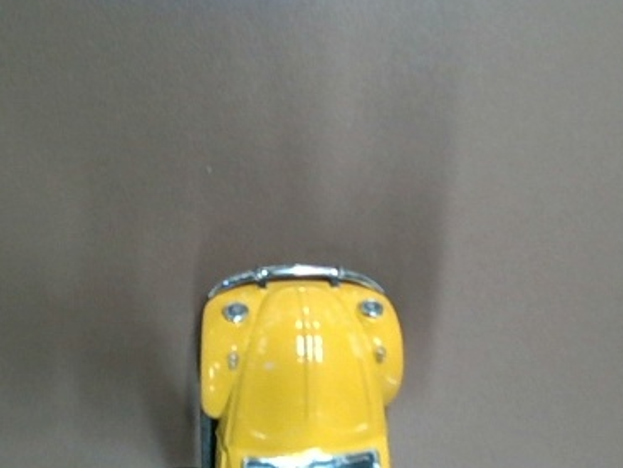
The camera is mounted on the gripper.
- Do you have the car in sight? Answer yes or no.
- Yes.
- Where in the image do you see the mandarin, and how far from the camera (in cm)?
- Not in frame.
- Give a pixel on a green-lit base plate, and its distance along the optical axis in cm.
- Not found.
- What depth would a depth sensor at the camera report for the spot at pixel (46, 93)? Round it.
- 15 cm.
